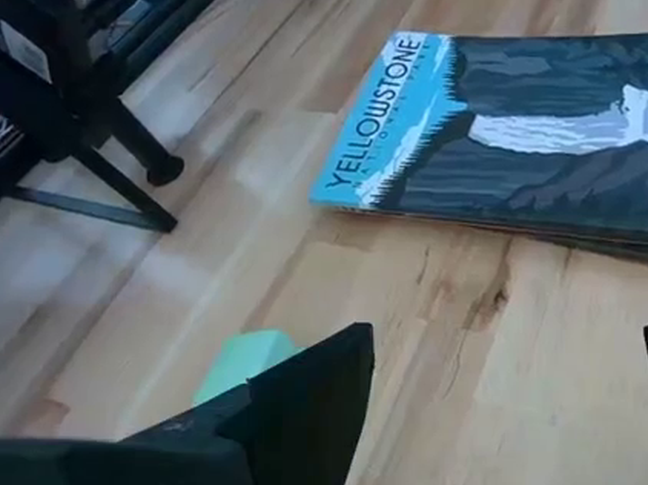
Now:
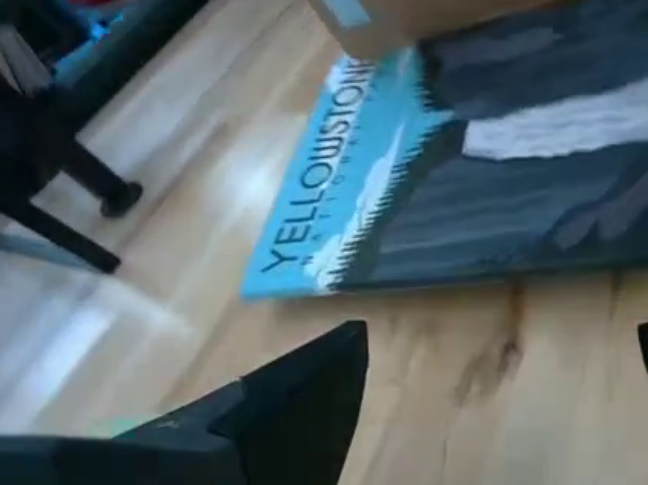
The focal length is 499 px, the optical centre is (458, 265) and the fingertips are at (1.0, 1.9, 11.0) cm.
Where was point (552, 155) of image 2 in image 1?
[520, 151]
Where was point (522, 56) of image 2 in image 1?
[521, 75]
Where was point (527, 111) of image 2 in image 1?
[513, 117]
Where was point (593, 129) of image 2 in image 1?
[549, 140]
